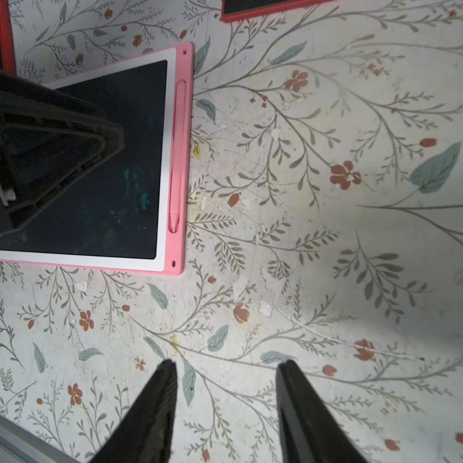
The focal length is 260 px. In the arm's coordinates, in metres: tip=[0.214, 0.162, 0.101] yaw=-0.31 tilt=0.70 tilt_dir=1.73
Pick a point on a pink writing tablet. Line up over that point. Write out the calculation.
Pink writing tablet: at (135, 120)
Going straight down, the gripper lands at: (280, 325)
Offset right in the picture ≈ -0.126 m
Offset up in the picture ≈ 0.161 m
Picture right, in the arm's axes = (cos(yaw), sin(yaw)) = (cos(-0.31), sin(-0.31)) = (0.952, -0.305)
Picture up, in the arm's axes = (-sin(yaw), cos(yaw)) = (0.305, 0.952)
Move = offset right × picture right + offset up × picture up = -0.126 × (0.952, -0.305) + 0.161 × (0.305, 0.952) = (-0.071, 0.192) m
New position = tip + move = (0.214, 0.162) + (-0.071, 0.192) = (0.143, 0.354) m
Length of the move = √((-0.071)² + 0.192²) = 0.205 m
Lined up before the move (within 0.02 m)? 0.205 ≥ 0.02, so no
